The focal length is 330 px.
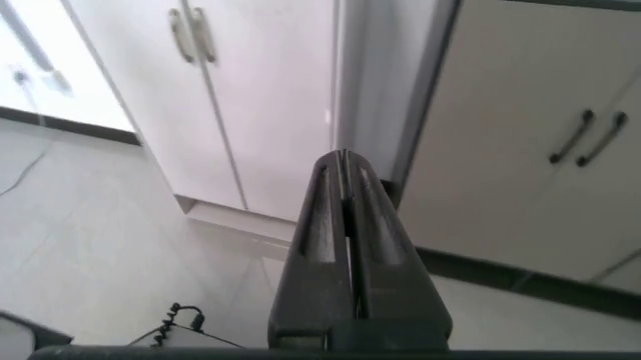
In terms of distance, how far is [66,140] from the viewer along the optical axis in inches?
52.31

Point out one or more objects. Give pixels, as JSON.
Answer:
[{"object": "white cabinet", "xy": [250, 90]}]
